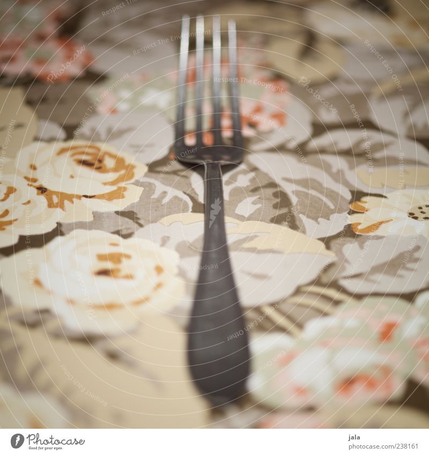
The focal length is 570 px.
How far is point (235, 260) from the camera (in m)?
0.200
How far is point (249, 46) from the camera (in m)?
0.248
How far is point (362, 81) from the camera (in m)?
0.238
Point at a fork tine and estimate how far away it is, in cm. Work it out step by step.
Position in the image: (182, 81)
Endpoints: (178, 149), (185, 15)
Size in the image = sqrt((185 - 178)**2 + (149 - 15)**2) = 134 px
Real size ~ 5.5 cm
Distance from the camera = focal length * real size / size in the image = 570 * 5.5 / 134 = 23.4 cm
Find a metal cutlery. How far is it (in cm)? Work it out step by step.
Position in the image: (214, 268)
Endpoints: (201, 16), (220, 404)
Size in the image = sqrt((220 - 201)**2 + (404 - 16)**2) = 388 px
Real size ~ 13.4 cm
Distance from the camera = focal length * real size / size in the image = 570 * 13.4 / 388 = 19.7 cm
